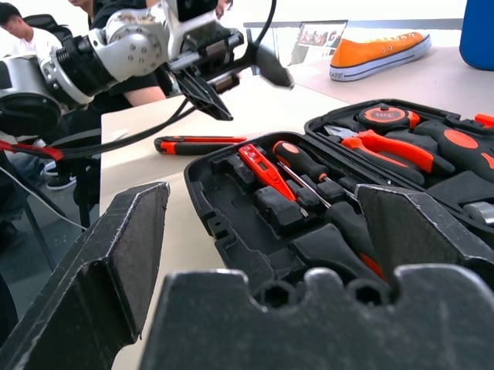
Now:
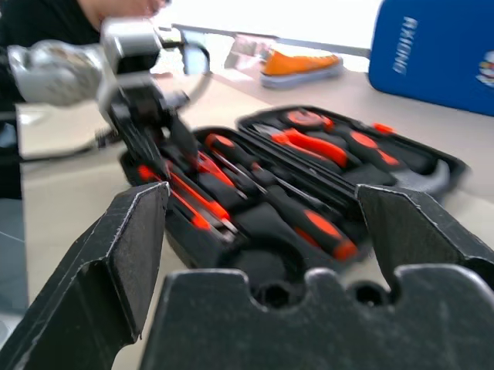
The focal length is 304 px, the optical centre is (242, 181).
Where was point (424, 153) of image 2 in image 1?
out of view
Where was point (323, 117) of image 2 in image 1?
[409, 112]
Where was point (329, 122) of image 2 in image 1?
[414, 118]
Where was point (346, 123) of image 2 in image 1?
[434, 118]
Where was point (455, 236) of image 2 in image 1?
on the gripper
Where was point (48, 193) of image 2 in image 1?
hidden
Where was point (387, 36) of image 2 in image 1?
out of view
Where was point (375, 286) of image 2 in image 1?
on the gripper
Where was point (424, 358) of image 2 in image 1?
on the gripper
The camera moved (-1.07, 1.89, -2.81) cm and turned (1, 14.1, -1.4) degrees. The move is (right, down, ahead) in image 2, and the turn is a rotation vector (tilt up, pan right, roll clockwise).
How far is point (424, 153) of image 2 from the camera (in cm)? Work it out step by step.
Same point in image 1: out of view, so can't triangulate
Depth by eye: about 34.7 cm
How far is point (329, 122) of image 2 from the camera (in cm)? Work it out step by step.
Same point in image 1: (414, 118)
Lens distortion: small
With the camera's turn undone = (414, 118) rotated by (-1, -14.1, 1.4) degrees = (327, 132)
Parallax in y = 132 - 122 = 10 px
Pixels from centre = 132 - 181 = -49 px
Depth = (focal length * move down - pixels from centre * move ahead) / parallax = (304 * 1.89 - (-49) * (-2.81)) / 10 = (574.56 - 137.69) / 10 = 436.87 / 10 = 43.7 cm
